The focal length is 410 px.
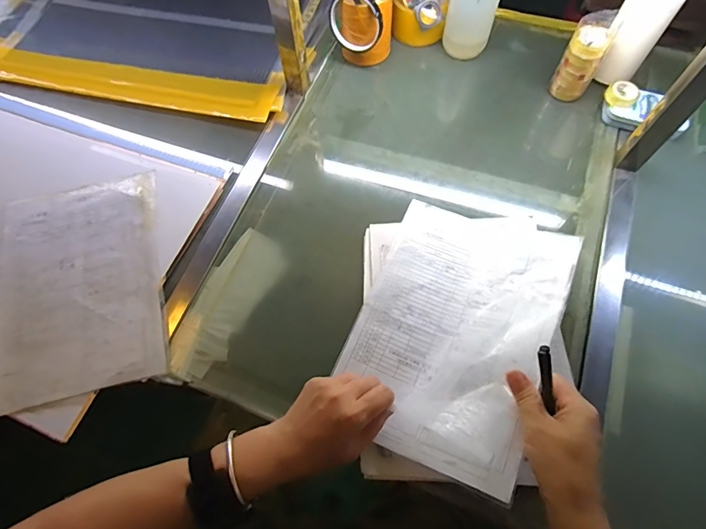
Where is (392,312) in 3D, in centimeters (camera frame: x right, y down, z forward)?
(4.8, 5.9, 49.8)

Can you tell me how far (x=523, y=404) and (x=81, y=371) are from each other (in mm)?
488

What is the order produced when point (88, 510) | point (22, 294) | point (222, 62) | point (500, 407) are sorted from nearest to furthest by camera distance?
point (88, 510)
point (500, 407)
point (22, 294)
point (222, 62)

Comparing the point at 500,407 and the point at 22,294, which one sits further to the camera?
the point at 22,294

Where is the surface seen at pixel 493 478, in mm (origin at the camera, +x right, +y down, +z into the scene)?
(125, 192, 370)

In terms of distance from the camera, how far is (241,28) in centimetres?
68.2

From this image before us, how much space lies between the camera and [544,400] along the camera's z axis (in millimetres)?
384

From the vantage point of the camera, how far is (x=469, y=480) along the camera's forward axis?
37.6 centimetres

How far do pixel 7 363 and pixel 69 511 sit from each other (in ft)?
0.805

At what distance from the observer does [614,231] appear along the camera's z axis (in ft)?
1.814

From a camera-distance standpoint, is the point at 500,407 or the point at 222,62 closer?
the point at 500,407

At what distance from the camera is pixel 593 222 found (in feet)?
1.814

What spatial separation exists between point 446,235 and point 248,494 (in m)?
0.371

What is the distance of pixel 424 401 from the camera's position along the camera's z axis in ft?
1.434

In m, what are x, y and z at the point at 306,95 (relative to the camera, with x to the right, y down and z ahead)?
(-0.076, -0.272, 0.649)

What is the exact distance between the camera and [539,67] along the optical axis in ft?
2.202

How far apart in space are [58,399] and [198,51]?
57.7cm

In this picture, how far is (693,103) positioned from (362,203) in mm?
394

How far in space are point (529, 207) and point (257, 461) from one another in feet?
1.511

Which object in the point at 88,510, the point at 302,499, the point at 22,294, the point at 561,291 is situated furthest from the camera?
the point at 302,499

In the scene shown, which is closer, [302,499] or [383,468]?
[383,468]

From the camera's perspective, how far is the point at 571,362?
48.1cm

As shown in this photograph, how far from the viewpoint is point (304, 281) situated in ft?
1.744
